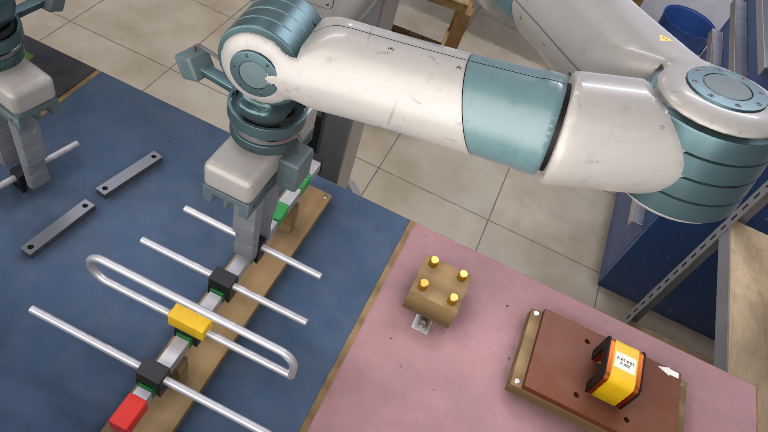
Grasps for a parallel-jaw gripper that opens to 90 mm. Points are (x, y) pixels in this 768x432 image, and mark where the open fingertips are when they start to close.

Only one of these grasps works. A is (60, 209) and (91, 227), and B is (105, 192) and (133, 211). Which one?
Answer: A

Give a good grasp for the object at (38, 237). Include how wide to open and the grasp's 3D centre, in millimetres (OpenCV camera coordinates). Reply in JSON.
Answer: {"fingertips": [[47, 222], [72, 238]], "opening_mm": 38, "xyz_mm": [-388, 17, 744]}

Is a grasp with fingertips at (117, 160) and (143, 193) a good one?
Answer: Yes

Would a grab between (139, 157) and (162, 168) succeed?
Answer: Yes

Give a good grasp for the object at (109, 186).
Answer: [[120, 168], [141, 184]]

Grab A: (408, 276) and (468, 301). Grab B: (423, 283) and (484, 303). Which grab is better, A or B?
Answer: A

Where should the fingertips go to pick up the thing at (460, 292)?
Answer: [[407, 276], [467, 305]]

